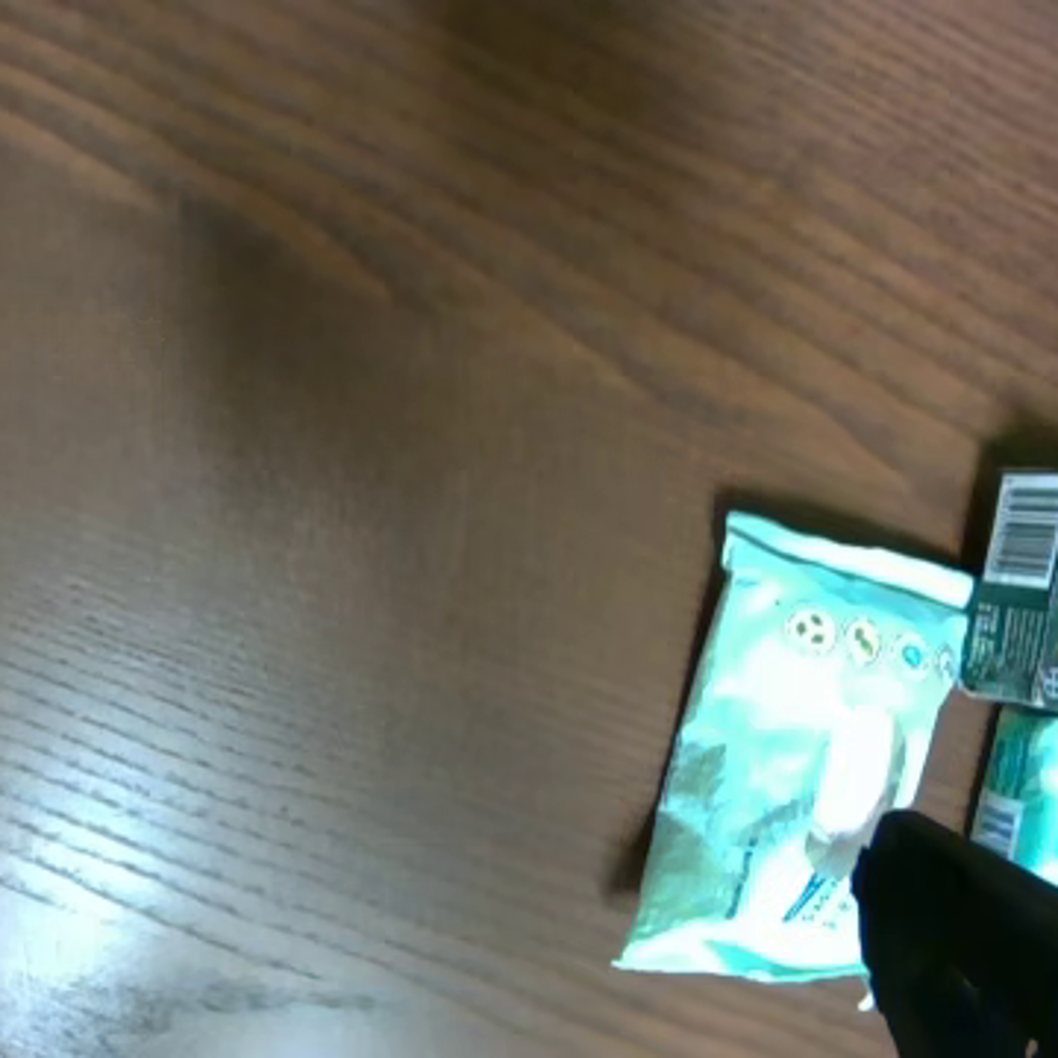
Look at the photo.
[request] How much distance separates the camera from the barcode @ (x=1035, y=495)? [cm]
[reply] 26 centimetres
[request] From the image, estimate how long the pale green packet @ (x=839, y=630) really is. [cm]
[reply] 12 centimetres
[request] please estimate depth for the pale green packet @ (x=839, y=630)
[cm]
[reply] 24 centimetres
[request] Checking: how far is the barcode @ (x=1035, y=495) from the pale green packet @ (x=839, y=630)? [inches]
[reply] 3 inches
